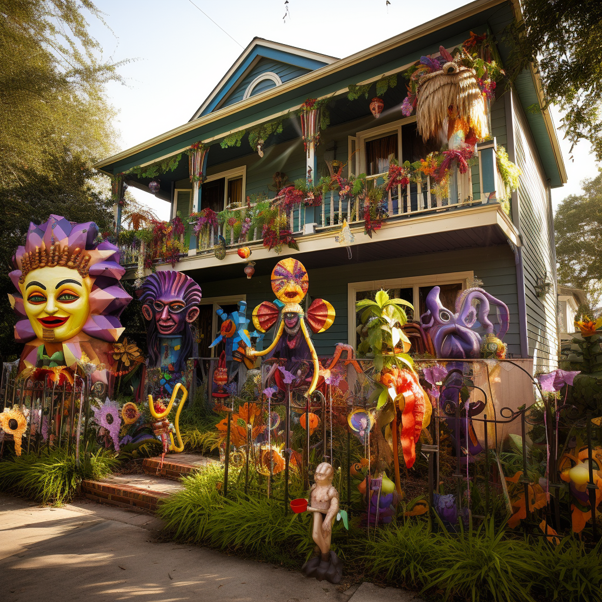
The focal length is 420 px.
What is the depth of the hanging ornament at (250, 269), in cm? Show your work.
Opposite edges: (250, 260), (248, 279)
Physical span ≈ 38.4 cm
Span in the image = √((250 - 248)² + (279 - 260)²) = 19 px
Depth = focal length × physical span / span in the image = 420 × 38.4 / 19 = 848.8 cm
